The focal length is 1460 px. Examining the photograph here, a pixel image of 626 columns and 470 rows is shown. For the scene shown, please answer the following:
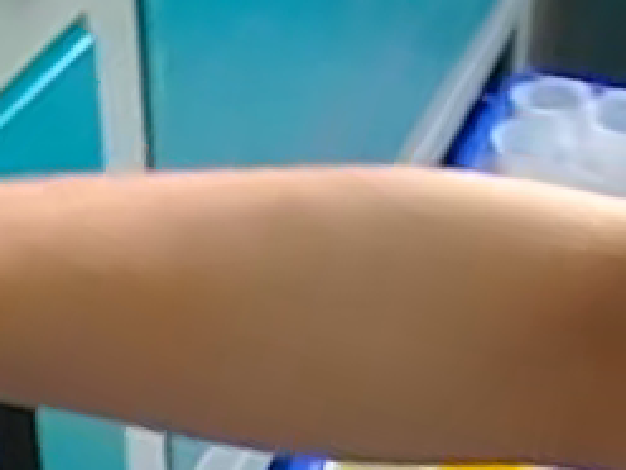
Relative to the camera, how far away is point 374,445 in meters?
0.360

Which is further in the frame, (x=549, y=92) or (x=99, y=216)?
(x=549, y=92)

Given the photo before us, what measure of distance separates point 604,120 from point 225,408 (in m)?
0.837

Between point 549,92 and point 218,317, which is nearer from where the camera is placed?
point 218,317

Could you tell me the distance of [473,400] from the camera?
353mm

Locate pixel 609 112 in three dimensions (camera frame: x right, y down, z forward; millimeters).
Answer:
(232, -96, 1144)

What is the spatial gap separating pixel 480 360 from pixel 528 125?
81.3 centimetres

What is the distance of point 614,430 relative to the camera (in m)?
0.349

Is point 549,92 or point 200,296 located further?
point 549,92

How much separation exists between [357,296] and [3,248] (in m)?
0.083

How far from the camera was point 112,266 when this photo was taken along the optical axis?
32.4 centimetres

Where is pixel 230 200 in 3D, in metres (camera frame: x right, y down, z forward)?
(-0.019, -0.008, 0.339)

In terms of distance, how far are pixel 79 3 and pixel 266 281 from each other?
8.26 inches

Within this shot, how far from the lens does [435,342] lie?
0.348 metres

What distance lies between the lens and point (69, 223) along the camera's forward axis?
324 millimetres

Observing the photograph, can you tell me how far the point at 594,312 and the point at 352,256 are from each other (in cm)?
5.9

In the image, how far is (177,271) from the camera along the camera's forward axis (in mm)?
329

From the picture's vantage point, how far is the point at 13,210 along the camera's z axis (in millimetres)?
322

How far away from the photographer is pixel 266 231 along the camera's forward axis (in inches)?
13.22

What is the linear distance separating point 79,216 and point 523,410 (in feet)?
0.379

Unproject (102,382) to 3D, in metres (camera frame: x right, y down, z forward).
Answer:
(-0.049, 0.034, 0.339)
